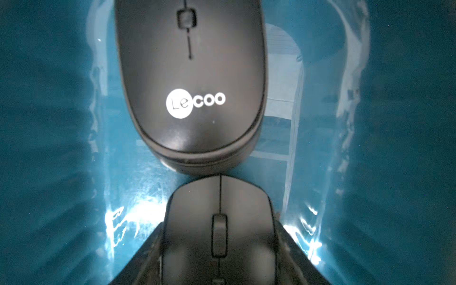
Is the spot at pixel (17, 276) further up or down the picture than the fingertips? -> Down
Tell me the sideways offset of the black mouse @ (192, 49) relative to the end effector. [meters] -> Left: 0.011 m
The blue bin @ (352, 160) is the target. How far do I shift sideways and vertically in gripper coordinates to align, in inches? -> Right: 2.7 in / up: 1.6 in
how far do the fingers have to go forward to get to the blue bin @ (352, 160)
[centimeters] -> 1.0 cm
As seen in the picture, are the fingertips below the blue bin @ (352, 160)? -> Yes
